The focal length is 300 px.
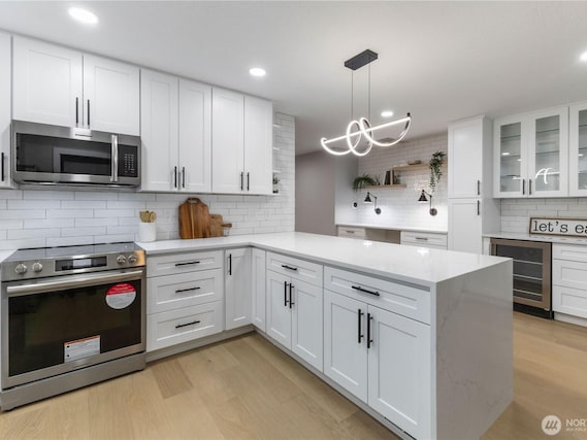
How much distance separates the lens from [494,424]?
170 centimetres

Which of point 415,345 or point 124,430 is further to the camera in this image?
point 124,430

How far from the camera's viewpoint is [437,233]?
14.1 ft

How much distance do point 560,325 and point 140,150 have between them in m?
4.62

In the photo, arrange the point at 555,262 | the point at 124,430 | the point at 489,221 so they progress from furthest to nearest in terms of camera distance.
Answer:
the point at 489,221
the point at 555,262
the point at 124,430

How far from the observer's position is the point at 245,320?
290 cm

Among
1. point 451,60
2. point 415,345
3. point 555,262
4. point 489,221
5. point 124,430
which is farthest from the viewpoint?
point 489,221

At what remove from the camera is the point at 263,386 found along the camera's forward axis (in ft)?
6.98

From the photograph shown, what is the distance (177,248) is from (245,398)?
1.24 meters

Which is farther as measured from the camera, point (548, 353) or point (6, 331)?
point (548, 353)

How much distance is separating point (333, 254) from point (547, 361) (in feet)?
6.80

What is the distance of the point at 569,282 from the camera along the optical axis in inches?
124

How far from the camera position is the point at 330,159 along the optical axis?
6.11m

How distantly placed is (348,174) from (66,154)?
190 inches

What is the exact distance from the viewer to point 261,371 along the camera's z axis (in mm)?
2322

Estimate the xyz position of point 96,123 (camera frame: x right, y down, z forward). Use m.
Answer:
(-1.59, -0.79, 2.49)

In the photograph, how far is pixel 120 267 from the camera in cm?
226

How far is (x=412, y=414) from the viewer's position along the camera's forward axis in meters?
1.46

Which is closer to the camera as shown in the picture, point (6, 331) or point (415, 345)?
point (415, 345)

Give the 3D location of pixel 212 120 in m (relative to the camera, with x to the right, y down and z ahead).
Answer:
(-0.82, -1.01, 3.06)

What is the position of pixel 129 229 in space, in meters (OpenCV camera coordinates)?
(-1.53, 0.09, 2.87)

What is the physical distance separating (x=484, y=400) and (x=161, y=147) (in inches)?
121

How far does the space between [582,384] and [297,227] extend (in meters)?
5.53
